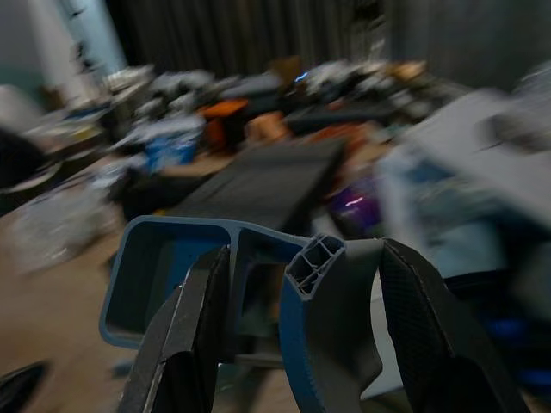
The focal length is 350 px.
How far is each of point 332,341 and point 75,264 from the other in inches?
16.29

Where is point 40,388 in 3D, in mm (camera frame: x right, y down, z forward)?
(-172, 133, 256)

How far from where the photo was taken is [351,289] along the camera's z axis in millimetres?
94

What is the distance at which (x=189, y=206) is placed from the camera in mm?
336

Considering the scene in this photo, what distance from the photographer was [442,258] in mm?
210

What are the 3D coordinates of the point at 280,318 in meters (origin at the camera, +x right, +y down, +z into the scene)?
(0.001, 0.027, 0.083)

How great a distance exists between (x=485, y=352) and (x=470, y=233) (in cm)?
16.0

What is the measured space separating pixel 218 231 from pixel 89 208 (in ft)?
1.34

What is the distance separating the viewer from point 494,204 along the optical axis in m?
0.20

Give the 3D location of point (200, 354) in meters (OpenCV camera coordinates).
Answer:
(-0.015, 0.030, 0.070)

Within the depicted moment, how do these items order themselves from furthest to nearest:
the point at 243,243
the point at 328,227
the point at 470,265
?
the point at 328,227 > the point at 470,265 > the point at 243,243

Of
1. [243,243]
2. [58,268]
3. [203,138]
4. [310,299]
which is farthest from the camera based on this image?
[203,138]

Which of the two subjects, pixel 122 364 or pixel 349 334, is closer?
pixel 349 334

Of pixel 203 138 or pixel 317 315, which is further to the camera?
pixel 203 138

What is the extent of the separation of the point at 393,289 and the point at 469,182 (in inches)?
6.36

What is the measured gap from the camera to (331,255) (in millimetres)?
88

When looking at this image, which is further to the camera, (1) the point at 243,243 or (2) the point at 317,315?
(1) the point at 243,243

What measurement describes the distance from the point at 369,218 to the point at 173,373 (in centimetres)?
25.3

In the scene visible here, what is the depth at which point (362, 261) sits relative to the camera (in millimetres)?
96

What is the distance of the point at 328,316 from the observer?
0.09 meters

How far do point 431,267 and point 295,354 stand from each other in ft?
0.13

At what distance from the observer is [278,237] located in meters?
0.12

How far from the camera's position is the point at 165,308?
0.253 feet
